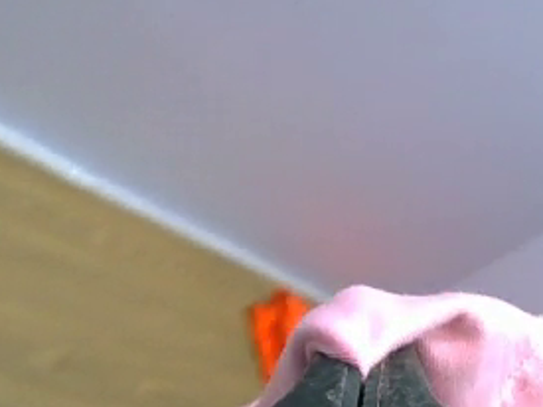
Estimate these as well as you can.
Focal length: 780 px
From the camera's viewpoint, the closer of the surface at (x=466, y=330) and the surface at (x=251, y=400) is the surface at (x=466, y=330).
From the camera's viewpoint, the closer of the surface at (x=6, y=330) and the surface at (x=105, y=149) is the surface at (x=6, y=330).
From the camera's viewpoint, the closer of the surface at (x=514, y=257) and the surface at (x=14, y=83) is the surface at (x=14, y=83).
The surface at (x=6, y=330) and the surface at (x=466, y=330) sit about 64.7 cm from each other.
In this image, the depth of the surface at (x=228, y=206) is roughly 99.5 cm.
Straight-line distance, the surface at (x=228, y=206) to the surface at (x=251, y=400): 24.5 cm.
